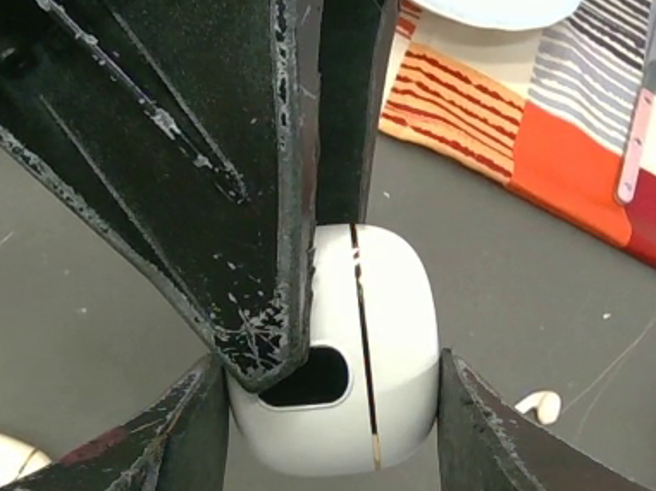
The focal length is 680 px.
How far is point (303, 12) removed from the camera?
10.6 centimetres

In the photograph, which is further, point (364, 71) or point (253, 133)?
point (364, 71)

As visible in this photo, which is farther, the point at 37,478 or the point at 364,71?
the point at 364,71

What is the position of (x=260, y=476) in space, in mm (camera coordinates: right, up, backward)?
(-32, -109, -314)

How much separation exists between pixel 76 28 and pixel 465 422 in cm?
8.9

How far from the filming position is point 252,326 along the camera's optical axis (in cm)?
12.0

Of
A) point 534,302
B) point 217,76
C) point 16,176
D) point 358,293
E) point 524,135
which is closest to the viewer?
point 217,76

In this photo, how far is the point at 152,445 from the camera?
9.3 centimetres

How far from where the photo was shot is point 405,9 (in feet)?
1.568

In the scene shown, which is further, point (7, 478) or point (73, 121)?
point (7, 478)

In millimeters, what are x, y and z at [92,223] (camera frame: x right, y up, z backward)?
(-42, 4, -123)

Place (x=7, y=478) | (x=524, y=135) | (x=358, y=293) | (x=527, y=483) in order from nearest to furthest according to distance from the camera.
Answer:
(x=527, y=483) < (x=358, y=293) < (x=7, y=478) < (x=524, y=135)

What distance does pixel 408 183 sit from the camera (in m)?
0.418

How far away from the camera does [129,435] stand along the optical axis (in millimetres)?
98

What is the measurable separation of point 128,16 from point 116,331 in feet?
0.782

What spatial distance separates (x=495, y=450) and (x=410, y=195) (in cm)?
33.0

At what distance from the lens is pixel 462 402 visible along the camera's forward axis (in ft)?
0.366

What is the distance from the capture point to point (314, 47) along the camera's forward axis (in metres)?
0.112

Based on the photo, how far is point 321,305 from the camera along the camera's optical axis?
131mm

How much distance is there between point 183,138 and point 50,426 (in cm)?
23.0

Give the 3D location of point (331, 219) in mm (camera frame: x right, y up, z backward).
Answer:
(1, 6, -153)

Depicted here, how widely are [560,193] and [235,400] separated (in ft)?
1.159
